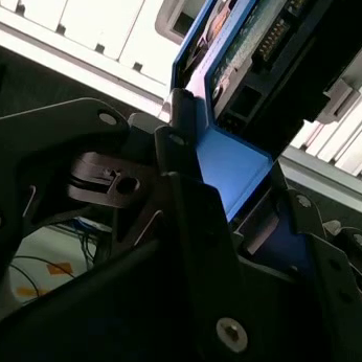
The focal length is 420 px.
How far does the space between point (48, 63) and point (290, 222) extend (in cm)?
35.4

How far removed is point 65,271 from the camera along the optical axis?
1475 millimetres

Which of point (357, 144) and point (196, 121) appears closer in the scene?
point (196, 121)

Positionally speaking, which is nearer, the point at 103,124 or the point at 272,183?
the point at 103,124

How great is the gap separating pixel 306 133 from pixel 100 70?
0.744 feet

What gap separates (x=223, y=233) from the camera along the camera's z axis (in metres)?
0.088

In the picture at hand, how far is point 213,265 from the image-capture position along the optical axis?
0.259 feet

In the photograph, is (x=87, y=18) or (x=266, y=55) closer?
(x=266, y=55)

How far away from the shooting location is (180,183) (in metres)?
0.095

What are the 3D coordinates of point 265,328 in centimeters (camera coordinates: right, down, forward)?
(1.6, 2.8, 8.0)

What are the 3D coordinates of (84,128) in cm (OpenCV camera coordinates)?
(-2.4, -1.3, 10.2)

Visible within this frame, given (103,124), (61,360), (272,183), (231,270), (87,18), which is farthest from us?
(87,18)

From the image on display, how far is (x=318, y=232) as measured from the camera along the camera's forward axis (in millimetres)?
114

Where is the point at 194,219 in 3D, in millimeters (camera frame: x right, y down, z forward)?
(3, 8, 87)

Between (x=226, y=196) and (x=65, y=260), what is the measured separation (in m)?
1.398

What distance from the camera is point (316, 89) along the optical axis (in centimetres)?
11.6

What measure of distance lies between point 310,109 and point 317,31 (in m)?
0.022

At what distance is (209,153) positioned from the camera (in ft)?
0.429

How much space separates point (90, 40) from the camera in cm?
39.3

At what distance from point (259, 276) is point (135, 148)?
48 mm

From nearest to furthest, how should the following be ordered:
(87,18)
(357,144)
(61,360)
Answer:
(61,360), (87,18), (357,144)

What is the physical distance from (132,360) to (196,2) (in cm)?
35.4

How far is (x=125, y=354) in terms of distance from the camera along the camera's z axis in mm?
63
